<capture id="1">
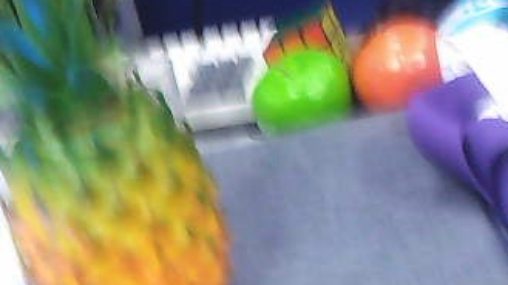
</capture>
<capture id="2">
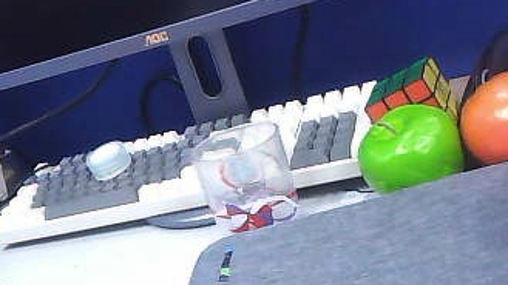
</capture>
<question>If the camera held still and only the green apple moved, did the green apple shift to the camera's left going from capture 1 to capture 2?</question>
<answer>No.</answer>
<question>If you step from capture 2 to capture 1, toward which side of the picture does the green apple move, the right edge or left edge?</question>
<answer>Left edge.</answer>
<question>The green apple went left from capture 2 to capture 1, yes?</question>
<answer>Yes.</answer>
